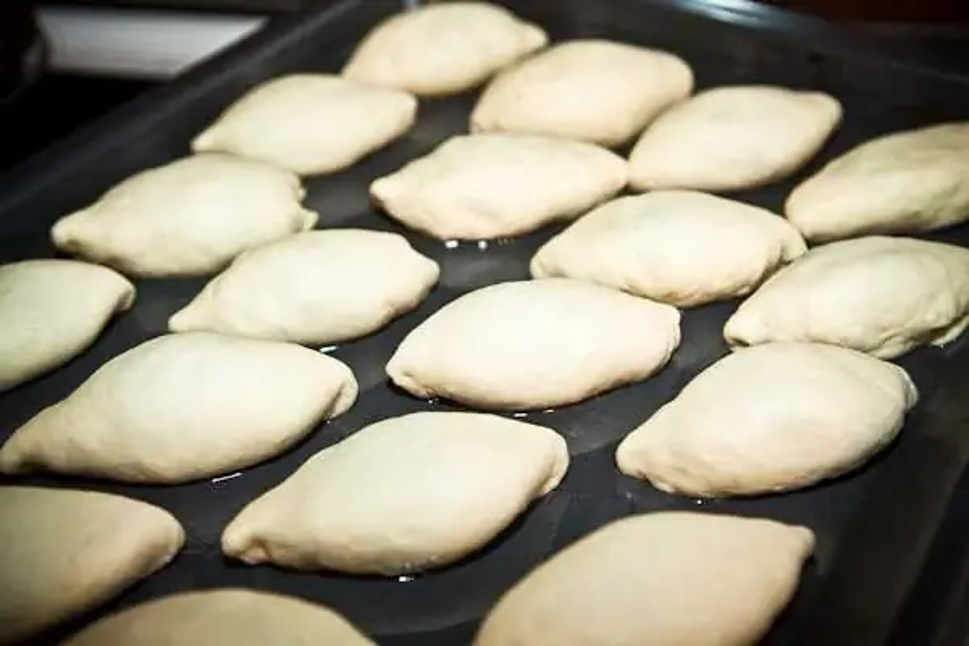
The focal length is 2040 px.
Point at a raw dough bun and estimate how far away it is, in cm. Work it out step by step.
Location: (401, 496)
Edges: (223, 545), (566, 451)
Span in the image = √((566 − 223)² + (545 − 451)²) = 356 px
Real span ≈ 10.0 cm
Depth = focal length × real span ÷ span in the image = 2040 × 10.0 ÷ 356 = 57.3 cm
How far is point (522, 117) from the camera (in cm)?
74.8
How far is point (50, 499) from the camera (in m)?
0.582
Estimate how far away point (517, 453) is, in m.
0.582
